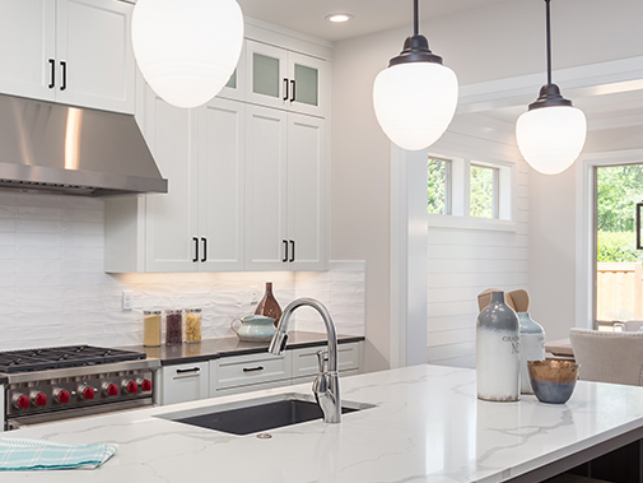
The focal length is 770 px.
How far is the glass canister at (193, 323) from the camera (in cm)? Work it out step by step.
Endpoints: (192, 308), (192, 342)
True size ≈ 20.3 cm
Size in the image = 342 - 308 = 34 px
Depth = focal length · true size / size in the image = 770 · 20.3 / 34 = 459.7 cm
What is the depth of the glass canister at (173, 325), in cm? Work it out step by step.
Endpoints: (173, 310), (173, 344)
True size ≈ 19.8 cm
Size in the image = 344 - 310 = 34 px
Depth = focal length · true size / size in the image = 770 · 19.8 / 34 = 448.4 cm
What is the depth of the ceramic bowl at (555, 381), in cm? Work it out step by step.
Endpoints: (528, 375), (578, 375)
True size ≈ 16.1 cm
Size in the image = 578 - 528 = 50 px
Depth = focal length · true size / size in the image = 770 · 16.1 / 50 = 247.9 cm
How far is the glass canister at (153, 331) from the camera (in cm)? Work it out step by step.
Endpoints: (152, 310), (152, 347)
True size ≈ 20.8 cm
Size in the image = 347 - 310 = 37 px
Depth = focal length · true size / size in the image = 770 · 20.8 / 37 = 432.9 cm
